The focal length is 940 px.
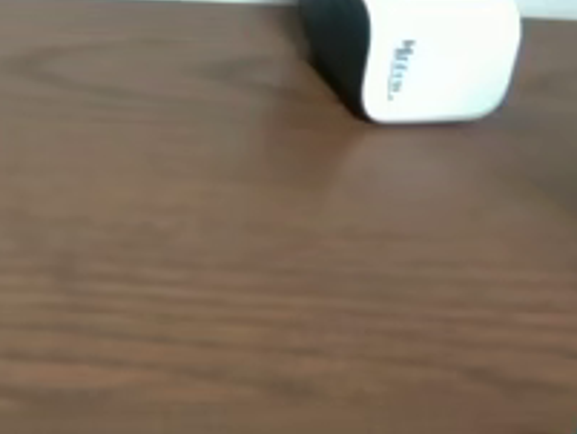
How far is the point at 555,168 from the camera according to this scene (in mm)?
519

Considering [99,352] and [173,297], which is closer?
[99,352]

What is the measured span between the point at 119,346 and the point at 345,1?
0.250m

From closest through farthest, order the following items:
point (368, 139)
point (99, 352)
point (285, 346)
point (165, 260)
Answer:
point (99, 352)
point (285, 346)
point (165, 260)
point (368, 139)

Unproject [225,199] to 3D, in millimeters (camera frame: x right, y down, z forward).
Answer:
(-30, -8, 426)

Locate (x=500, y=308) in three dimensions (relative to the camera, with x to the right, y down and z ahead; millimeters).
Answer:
(84, 38, 404)

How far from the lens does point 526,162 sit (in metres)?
0.515

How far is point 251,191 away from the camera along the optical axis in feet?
1.428

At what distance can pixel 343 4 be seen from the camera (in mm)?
509

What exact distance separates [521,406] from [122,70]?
0.275 meters

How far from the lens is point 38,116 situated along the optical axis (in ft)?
1.479

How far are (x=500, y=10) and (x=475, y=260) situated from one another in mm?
147

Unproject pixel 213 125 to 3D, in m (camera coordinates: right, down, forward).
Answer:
(-0.039, -0.046, 0.479)

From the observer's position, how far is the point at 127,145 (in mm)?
446

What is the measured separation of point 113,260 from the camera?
0.372 m

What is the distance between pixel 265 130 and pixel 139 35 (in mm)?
115

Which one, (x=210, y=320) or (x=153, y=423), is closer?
(x=153, y=423)

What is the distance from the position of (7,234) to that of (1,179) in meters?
0.041

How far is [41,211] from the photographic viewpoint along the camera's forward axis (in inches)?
15.21

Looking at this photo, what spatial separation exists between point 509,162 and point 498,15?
0.242 ft

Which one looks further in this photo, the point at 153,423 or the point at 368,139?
the point at 368,139

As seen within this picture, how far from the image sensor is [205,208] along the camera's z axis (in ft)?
1.364

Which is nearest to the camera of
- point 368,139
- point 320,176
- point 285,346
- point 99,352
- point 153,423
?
point 153,423
